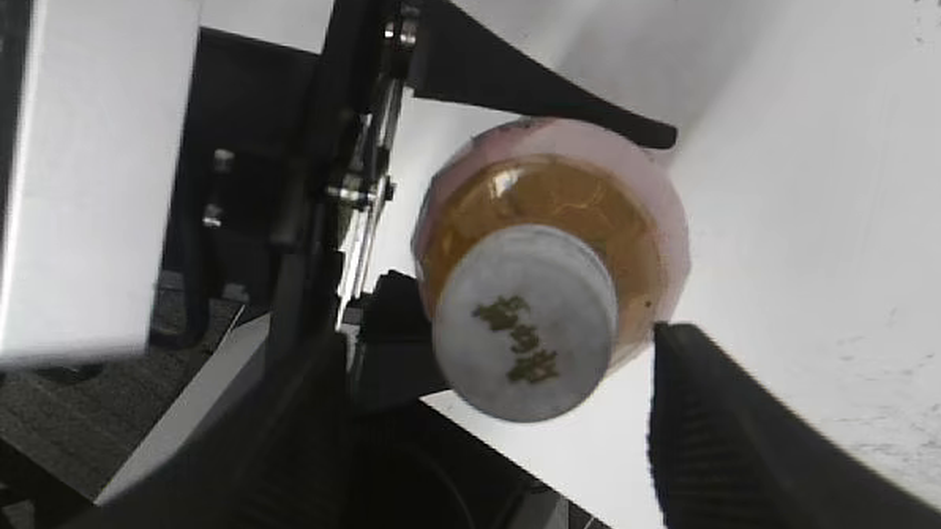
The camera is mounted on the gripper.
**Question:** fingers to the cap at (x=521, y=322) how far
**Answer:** 1.1 centimeters

